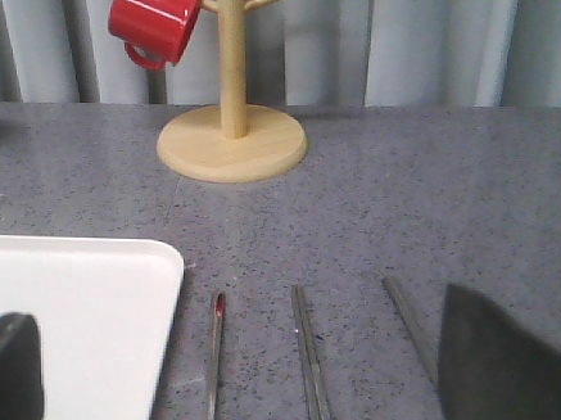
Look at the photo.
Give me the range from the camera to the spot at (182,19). That's 20.9 inches.
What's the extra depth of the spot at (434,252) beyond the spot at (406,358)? Estimated 3.5 inches.
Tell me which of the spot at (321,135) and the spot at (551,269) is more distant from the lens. Probably the spot at (321,135).
